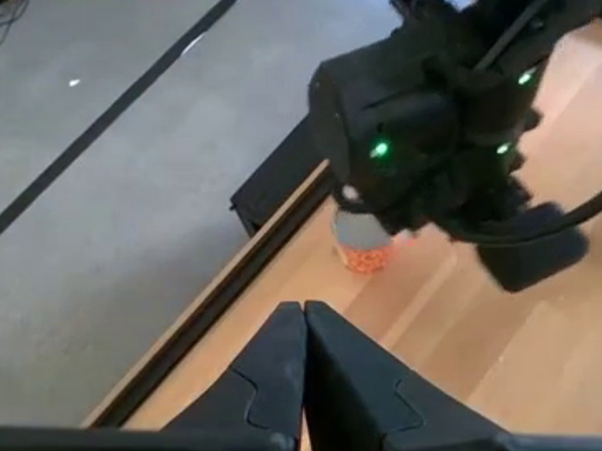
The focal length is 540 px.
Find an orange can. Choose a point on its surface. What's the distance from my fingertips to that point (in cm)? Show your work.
Where the fingertips would meet: pixel (299, 326), depth ≈ 11.0 cm
Orange can: pixel (365, 242), depth ≈ 53.1 cm
Forward = object depth - fingertip depth = 53.1 - 11.0 = 42.1 cm
Right of the fingertips ≈ 10.4 cm
Down from the fingertips ≈ -0.9 cm
Total distance = sqrt(forward^2 + right^2 + down^2) = sqrt(42.1^2 + 10.4^2 + (-0.9)^2) = 43.4 cm
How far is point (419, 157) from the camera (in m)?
0.30
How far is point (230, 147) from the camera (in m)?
1.85
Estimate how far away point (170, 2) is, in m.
2.32
